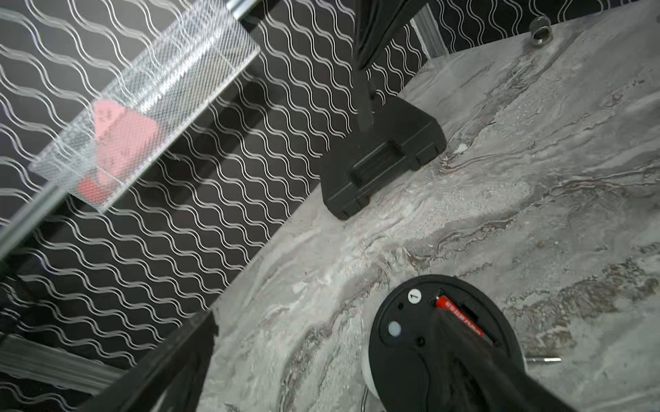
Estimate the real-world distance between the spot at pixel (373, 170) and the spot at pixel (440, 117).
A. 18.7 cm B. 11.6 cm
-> A.
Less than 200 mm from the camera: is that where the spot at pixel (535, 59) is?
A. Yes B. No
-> B.
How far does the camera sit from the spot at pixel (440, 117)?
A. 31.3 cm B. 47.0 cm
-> B.
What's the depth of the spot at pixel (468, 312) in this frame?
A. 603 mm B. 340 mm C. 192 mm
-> C.
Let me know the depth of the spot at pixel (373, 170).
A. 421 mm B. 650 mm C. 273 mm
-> A.
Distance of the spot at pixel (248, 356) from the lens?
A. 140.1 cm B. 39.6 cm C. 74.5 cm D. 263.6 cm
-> B.
